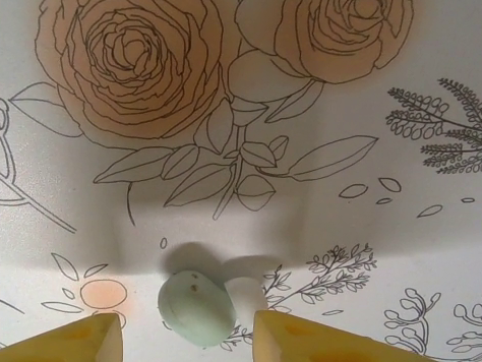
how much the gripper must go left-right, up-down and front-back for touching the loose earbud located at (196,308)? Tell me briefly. Roughly 2 mm right, 1 mm up and 6 mm forward.
